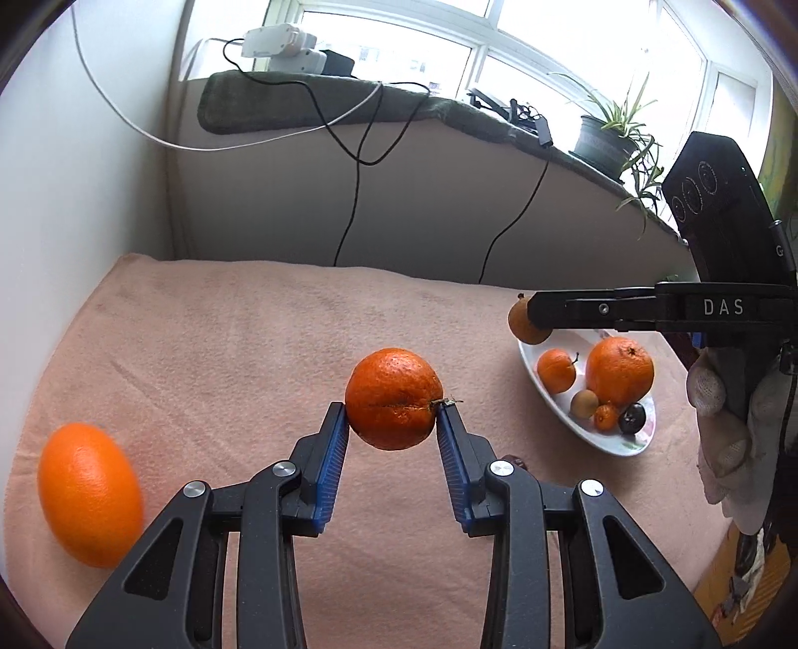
If the potted plant at (611, 134) rolls and bumps the mandarin at (393, 398), does the mandarin at (393, 398) get pushed right or left as the camera sees it? Format: JSON
Answer:
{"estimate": "left"}
From the camera's view, the potted plant at (611, 134) is not on which side of the mandarin at (393, 398): right or left? Format: JSON
Answer:
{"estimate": "left"}
If your eyes travel down the frame, which of the mandarin at (393, 398) or the potted plant at (611, 134) is the final one they meet? Format: JSON
Answer:
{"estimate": "the mandarin"}
